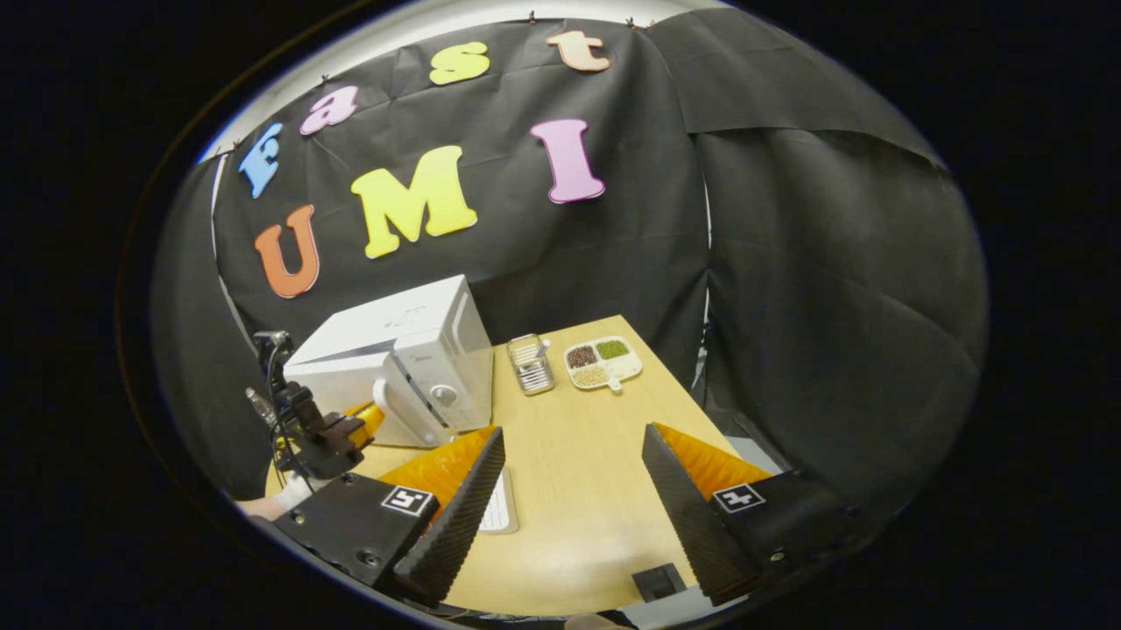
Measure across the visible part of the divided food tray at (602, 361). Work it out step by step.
Actual size ~ 17.1 cm
Edges: (565, 363), (642, 363)
Apparent size = 642 - 565 = 77 px
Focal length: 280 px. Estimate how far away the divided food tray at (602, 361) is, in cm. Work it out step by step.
Distance from the camera = focal length * actual size / apparent size = 280 * 17.1 / 77 = 62.2 cm
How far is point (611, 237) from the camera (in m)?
0.799
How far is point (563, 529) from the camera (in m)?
0.278
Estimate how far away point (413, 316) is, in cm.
44.5
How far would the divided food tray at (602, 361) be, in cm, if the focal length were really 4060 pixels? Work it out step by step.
Distance from the camera = focal length * actual size / apparent size = 4060 * 17.1 / 77 = 901.6 cm
